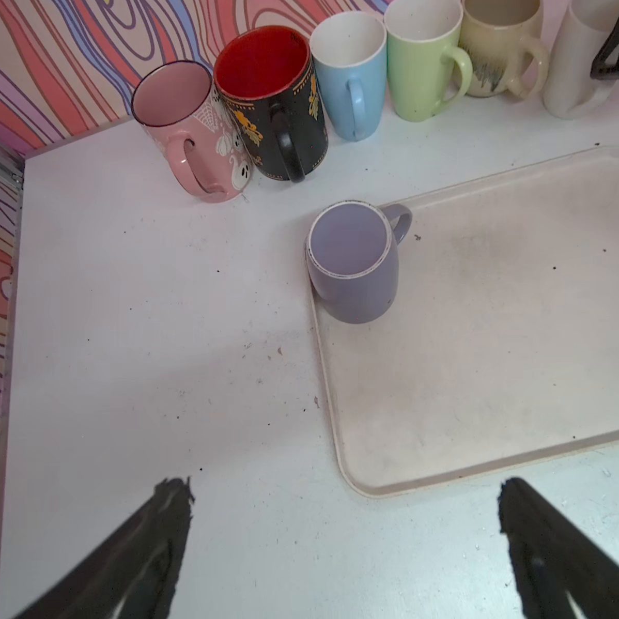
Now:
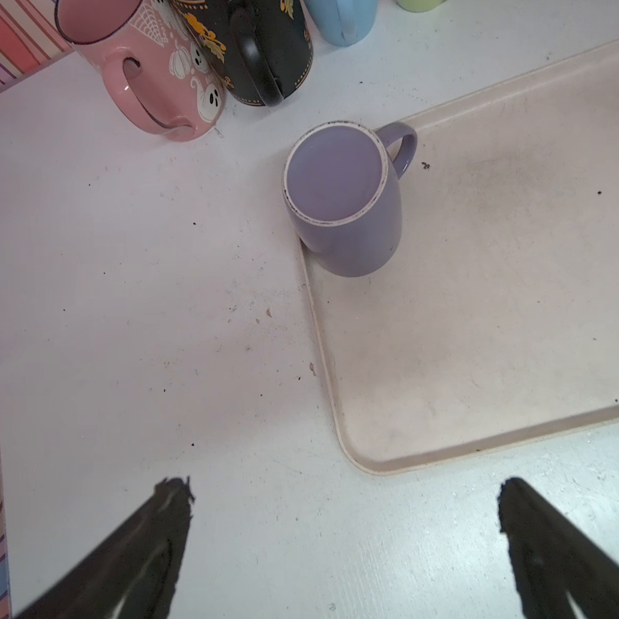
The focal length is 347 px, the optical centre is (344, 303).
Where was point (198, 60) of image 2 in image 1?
[237, 143]
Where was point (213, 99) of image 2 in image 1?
[244, 172]
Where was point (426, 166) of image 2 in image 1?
[418, 237]
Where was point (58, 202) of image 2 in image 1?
[94, 244]
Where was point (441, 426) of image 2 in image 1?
[428, 455]
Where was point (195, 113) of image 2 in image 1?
[229, 182]
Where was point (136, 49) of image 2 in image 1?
[193, 133]
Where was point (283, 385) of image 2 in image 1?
[290, 415]
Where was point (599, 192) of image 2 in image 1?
[554, 267]
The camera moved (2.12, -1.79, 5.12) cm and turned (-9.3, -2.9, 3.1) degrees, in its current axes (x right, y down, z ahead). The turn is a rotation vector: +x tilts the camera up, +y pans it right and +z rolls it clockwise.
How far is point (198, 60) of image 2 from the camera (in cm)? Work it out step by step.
In image 1: (237, 143)
Lens distortion: small, but non-square pixels can throw off triangulation
Depth ≈ 32.4 cm
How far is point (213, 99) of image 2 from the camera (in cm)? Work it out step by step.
In image 1: (244, 172)
Lens distortion: small, but non-square pixels can throw off triangulation
Depth ≈ 35.3 cm
